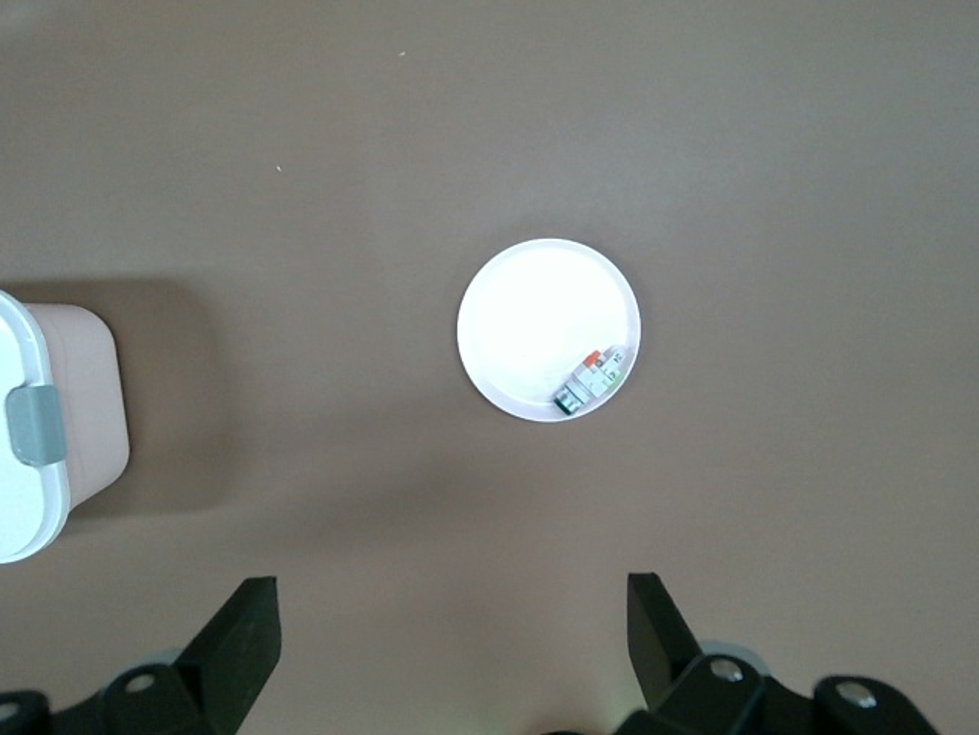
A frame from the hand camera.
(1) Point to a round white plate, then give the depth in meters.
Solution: (528, 316), 0.613m
